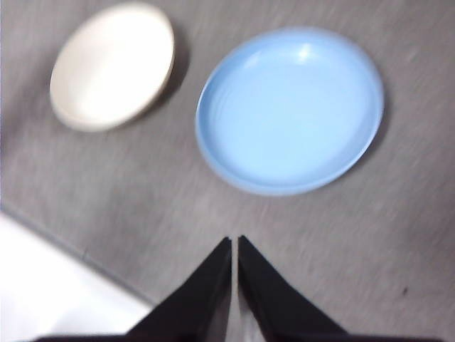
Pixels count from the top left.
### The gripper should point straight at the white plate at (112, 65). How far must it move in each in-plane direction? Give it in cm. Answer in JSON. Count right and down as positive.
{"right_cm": -17.6, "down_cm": -4.4}

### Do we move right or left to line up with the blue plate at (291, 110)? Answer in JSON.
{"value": "right"}

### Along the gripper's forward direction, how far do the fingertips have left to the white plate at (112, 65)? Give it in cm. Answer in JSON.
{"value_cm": 39.0}

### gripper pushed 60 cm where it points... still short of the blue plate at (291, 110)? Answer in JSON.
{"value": false}

